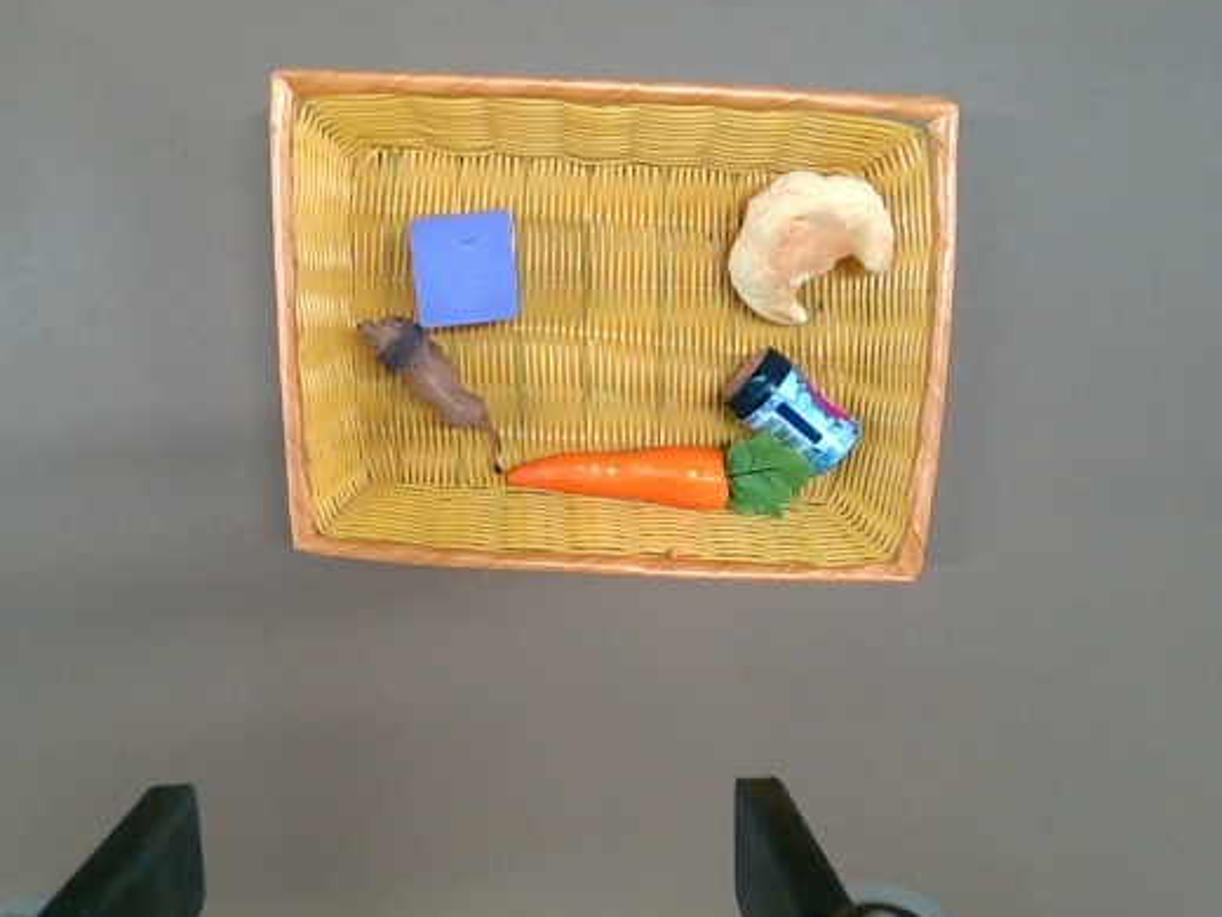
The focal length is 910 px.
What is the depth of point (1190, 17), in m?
0.555
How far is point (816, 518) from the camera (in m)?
0.601
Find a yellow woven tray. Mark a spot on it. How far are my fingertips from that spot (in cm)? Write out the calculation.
Where the fingertips would meet: at (471, 793), depth ≈ 16.4 cm
Yellow woven tray: at (628, 182), depth ≈ 57.7 cm
Forward = object depth − fingertip depth = 57.7 − 16.4 = 41.3 cm
Right of the fingertips ≈ 7.2 cm
Down from the fingertips ≈ -23.7 cm
Straight-line distance = √(forward² + right² + down²) = √(41.3² + 7.2² + (-23.7)²) = 48.2 cm
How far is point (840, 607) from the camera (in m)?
0.622
